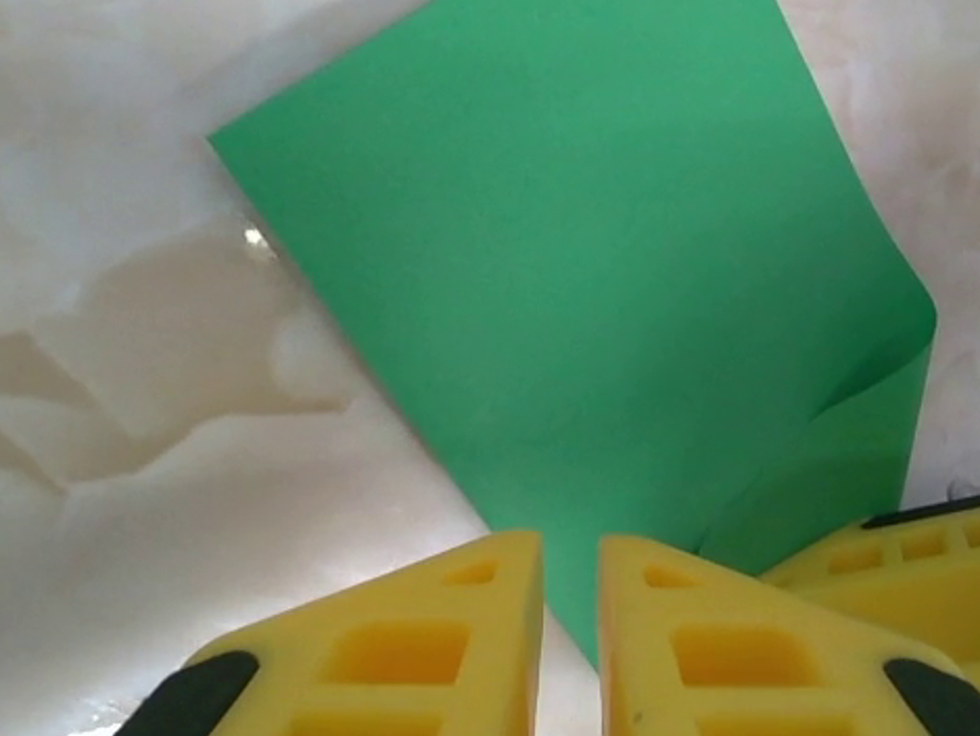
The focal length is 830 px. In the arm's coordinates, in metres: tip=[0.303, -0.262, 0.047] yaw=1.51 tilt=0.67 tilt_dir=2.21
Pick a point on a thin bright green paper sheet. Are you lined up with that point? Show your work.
Thin bright green paper sheet: pixel (573, 205)
Going straight down, the gripper lands at: (454, 490)
Offset right in the picture ≈ 0.020 m
Offset up in the picture ≈ 0.043 m
Picture right, in the arm's axes = (cos(yaw), sin(yaw)) = (cos(1.51), sin(1.51)) = (0.061, 0.998)
Picture up, in the arm's axes = (-sin(yaw), cos(yaw)) = (-0.998, 0.061)
Move = offset right * picture right + offset up * picture up = 0.020 * (0.061, 0.998) + 0.043 * (-0.998, 0.061) = (-0.042, 0.023) m
Target = tip + move = (0.303, -0.262) + (-0.042, 0.023) = (0.261, -0.239) m
Distance to move = sqrt((-0.042)^2 + 0.023^2) = 0.048 m
Lined up (within 0.02 m)? 0.048 >= 0.02, so no
